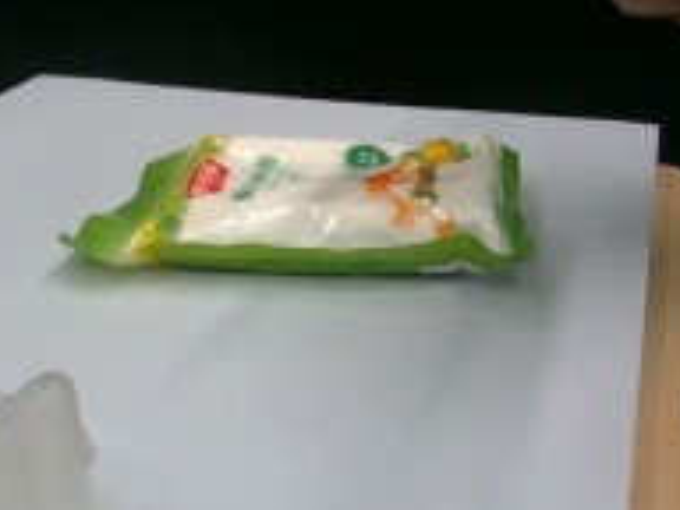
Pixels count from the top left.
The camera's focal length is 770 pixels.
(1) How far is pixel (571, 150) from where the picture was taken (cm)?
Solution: 49.7 centimeters
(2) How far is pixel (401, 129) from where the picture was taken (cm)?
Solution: 53.7 centimeters
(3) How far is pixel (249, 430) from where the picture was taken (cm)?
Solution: 27.7 centimeters
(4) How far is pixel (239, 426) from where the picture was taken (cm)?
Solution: 27.8 centimeters
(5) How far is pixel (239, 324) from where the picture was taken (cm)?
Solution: 33.6 centimeters
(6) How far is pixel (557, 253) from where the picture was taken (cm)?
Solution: 38.7 centimeters
